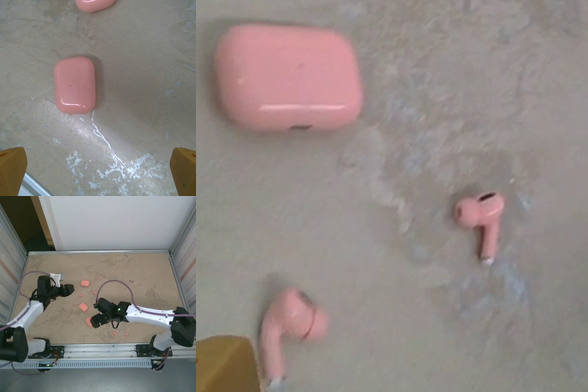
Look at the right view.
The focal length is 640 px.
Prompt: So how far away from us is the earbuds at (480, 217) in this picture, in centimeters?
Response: The camera is 28.7 cm from the earbuds at (480, 217).

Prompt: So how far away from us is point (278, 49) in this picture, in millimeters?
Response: Point (278, 49) sits about 254 mm away.

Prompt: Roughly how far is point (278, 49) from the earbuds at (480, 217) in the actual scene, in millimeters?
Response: About 115 mm.

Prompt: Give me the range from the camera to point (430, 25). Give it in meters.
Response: Roughly 0.326 m.

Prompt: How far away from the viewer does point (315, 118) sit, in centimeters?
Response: Its depth is about 25.8 cm.

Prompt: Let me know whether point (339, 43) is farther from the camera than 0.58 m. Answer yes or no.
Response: No

